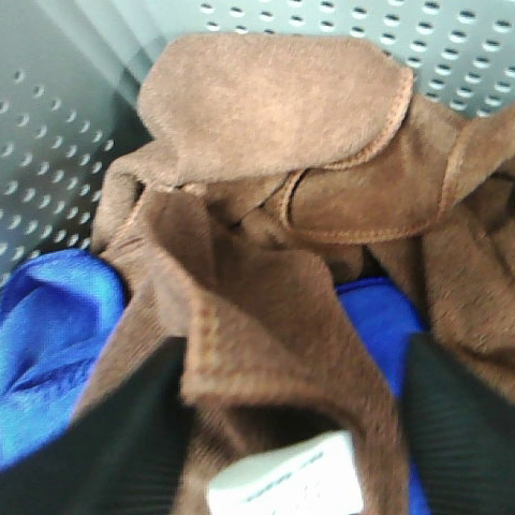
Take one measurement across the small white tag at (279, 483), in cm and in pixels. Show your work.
True size ≈ 3.4 cm
Edge pixels: (207, 497), (355, 470)
Size in the image = √((355 - 207)² + (497 - 470)²) = 150 px
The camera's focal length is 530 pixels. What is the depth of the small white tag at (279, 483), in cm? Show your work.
Depth = focal length × true size / size in the image = 530 × 3.4 / 150 = 12.0 cm
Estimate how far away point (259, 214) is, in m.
0.201
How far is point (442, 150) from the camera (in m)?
0.186
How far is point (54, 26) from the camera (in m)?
0.162
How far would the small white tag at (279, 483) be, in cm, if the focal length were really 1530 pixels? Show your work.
Depth = focal length × true size / size in the image = 1530 × 3.4 / 150 = 34.7 cm
